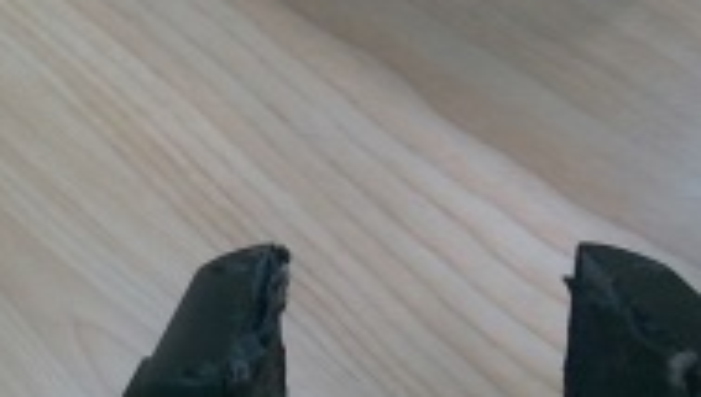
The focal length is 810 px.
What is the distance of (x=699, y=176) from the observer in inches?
7.00

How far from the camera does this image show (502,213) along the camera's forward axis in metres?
0.193

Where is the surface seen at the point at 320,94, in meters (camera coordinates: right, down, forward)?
(-0.008, -0.027, 0.219)

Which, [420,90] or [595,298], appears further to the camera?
[420,90]

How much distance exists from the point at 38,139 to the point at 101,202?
3.4cm

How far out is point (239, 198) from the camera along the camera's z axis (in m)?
0.223

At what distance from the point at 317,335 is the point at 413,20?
8.5 centimetres

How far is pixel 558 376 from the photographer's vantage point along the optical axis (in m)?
0.180

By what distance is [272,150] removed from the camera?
0.221 m

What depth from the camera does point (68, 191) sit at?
247 mm

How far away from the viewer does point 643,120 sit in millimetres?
185

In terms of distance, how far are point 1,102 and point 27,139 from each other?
0.018m

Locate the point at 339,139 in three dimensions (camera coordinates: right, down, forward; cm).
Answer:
(-0.3, -1.5, 21.4)

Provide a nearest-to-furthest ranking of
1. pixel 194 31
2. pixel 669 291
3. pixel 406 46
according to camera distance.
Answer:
pixel 669 291 → pixel 406 46 → pixel 194 31

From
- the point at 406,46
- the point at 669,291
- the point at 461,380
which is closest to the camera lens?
the point at 669,291

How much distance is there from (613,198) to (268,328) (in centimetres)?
11.9

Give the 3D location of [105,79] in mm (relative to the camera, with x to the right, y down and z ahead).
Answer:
(-74, -36, 249)

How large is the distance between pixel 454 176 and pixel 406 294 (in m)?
0.032

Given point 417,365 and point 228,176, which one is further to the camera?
point 228,176

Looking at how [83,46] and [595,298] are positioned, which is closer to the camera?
[595,298]

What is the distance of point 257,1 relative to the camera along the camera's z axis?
233 millimetres

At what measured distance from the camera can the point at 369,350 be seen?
0.654ft

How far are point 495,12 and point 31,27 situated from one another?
152 mm
